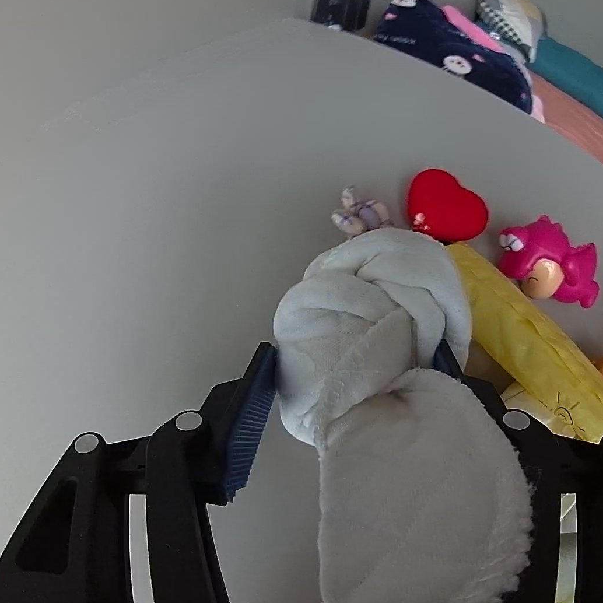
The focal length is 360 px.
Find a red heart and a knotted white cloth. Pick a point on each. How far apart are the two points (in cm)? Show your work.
Red heart: pixel (447, 206), depth ≈ 18.3 cm
Knotted white cloth: pixel (371, 320), depth ≈ 10.5 cm
Offset across the image ≈ 6.5 cm
Depth offset = 18.3 − 10.5 = 7.8 cm
Total distance = √(offset across the image² + depth offset²) = √(6.5² + 7.8²) = 10.2 cm
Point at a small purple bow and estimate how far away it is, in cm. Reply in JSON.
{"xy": [362, 212], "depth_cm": 17.3}
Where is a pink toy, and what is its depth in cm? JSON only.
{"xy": [551, 262], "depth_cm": 16.2}
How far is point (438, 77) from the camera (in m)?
0.349
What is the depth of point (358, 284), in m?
0.109
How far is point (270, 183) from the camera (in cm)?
19.5
